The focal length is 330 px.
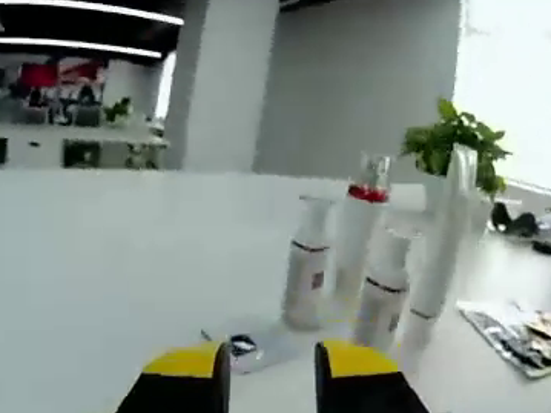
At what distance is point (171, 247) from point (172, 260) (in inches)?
1.52

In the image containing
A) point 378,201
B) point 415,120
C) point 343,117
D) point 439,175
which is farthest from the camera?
point 343,117

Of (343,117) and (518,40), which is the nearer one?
(518,40)

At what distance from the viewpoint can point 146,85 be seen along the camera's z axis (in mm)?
4464

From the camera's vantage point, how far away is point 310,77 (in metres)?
3.28

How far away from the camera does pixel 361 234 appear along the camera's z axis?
0.32m

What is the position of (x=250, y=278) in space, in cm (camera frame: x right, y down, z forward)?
(-2.9, 8.7, 38.4)

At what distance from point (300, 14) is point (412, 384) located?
3953 millimetres

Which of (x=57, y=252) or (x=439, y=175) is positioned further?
(x=439, y=175)

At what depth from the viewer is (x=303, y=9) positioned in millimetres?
3311

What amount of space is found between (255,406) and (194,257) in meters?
0.26

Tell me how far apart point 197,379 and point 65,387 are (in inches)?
6.33

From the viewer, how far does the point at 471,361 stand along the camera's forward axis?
0.808 ft

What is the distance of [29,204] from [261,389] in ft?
1.74

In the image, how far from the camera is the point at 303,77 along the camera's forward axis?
3364 millimetres

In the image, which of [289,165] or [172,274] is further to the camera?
[289,165]

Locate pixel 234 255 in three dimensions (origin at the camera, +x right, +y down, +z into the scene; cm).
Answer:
(-5.7, 6.8, 44.3)

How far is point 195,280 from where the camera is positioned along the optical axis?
1.173 feet

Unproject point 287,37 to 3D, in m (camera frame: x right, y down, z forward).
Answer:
(0.158, -2.010, 3.519)

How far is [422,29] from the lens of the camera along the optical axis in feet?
7.47

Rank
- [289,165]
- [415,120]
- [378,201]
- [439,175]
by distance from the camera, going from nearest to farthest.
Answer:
1. [378,201]
2. [439,175]
3. [415,120]
4. [289,165]

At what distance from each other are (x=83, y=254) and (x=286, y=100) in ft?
11.41

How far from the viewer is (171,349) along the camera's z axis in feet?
0.77
